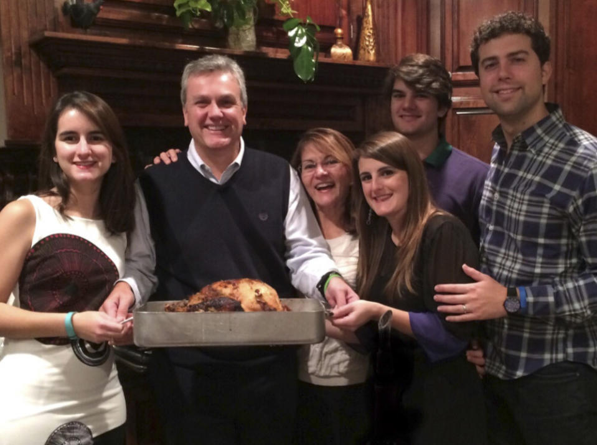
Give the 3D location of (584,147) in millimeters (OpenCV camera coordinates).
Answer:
(738, -193, 1542)

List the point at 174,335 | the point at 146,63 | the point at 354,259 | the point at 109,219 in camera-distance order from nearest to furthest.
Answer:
the point at 174,335 → the point at 109,219 → the point at 354,259 → the point at 146,63

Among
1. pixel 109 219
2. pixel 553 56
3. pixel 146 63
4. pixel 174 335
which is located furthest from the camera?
pixel 553 56

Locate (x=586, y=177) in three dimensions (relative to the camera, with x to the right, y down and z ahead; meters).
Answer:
(0.72, -0.11, 1.50)

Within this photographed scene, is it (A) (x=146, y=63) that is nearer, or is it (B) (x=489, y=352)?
(B) (x=489, y=352)

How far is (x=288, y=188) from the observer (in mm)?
1891

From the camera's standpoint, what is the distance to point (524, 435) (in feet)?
5.36

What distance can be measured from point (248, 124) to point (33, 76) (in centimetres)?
102

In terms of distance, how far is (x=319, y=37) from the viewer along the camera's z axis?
3.23 meters

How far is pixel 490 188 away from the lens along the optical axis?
1743 millimetres

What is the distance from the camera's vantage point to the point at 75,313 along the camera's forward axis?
1453 millimetres

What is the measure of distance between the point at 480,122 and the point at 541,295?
1.98 m

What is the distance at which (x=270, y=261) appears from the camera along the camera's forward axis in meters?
1.83

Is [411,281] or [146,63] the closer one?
[411,281]

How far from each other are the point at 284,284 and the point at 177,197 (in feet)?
1.38

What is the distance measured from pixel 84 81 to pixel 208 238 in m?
1.20

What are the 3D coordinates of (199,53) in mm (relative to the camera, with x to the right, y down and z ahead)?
(-441, -755, 2668)

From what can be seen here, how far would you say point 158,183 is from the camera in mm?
1816

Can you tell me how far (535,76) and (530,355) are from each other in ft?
2.50

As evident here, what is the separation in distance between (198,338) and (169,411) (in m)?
0.47

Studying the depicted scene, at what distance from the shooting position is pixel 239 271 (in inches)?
70.4

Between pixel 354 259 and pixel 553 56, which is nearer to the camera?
pixel 354 259

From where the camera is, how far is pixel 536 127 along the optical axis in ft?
5.29
